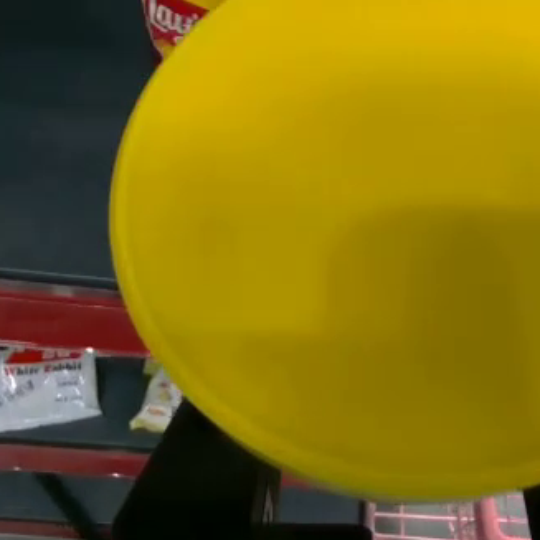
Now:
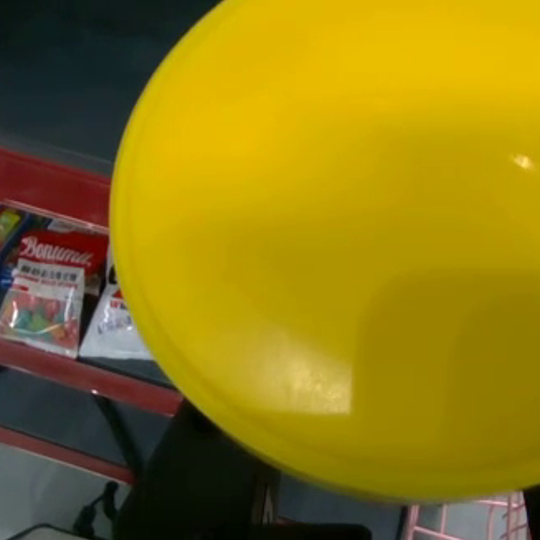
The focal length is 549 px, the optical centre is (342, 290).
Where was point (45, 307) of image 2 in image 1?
out of view
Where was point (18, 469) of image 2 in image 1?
out of view
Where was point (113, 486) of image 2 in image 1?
out of view
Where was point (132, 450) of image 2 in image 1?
[72, 503]
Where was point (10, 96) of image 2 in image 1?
out of view
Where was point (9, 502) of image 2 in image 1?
out of view
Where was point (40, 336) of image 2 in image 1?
out of view
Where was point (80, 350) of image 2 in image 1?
out of view
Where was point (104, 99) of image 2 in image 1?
out of view
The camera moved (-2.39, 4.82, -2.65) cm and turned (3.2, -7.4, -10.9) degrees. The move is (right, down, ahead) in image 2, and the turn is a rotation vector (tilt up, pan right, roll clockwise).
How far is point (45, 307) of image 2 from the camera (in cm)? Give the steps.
In image 1: out of view, so can't triangulate
Estimated depth ≈ 73.8 cm
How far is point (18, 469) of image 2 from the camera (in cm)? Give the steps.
In image 1: out of view, so can't triangulate
Estimated depth ≈ 111.9 cm
